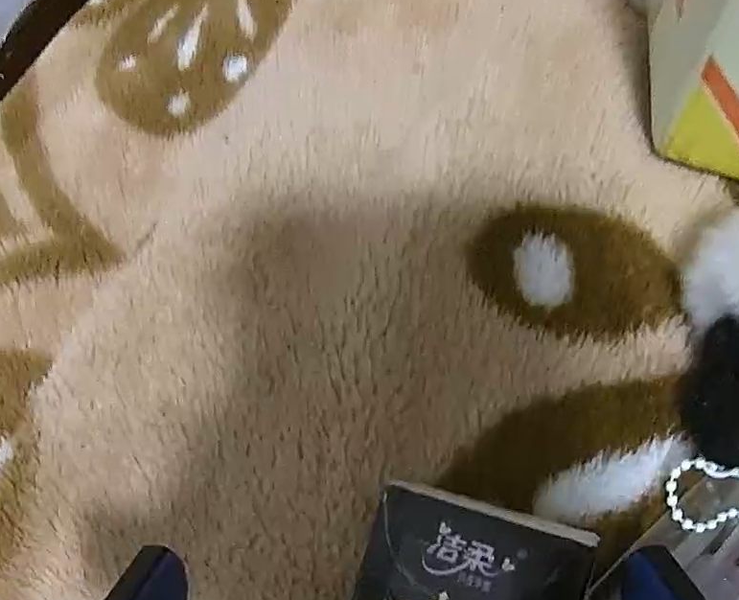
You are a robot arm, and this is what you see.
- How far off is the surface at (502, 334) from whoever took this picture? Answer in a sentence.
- The surface at (502, 334) is at a depth of 5.5 inches.
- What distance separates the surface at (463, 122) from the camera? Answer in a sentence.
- The surface at (463, 122) lies at roughly 6.2 inches from the camera.
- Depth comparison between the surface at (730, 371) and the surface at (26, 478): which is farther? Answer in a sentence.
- Depth comparison of the surface at (730, 371) and the surface at (26, 478): the farther is the surface at (26, 478).
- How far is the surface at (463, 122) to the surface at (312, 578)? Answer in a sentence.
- distance from the surface at (463, 122) to the surface at (312, 578) is roughly 4.9 inches
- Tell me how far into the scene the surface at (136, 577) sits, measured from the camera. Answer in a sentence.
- The depth of the surface at (136, 577) is 3.5 inches.
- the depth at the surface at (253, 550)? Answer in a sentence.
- Looking through the camera, the surface at (253, 550) is about 5.2 inches away.
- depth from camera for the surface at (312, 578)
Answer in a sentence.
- From the viewpoint of this photo, the surface at (312, 578) is 5.0 inches away.
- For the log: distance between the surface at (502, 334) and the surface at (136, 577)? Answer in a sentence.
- Taking depth into account, the surface at (502, 334) and the surface at (136, 577) are 3.8 inches apart.
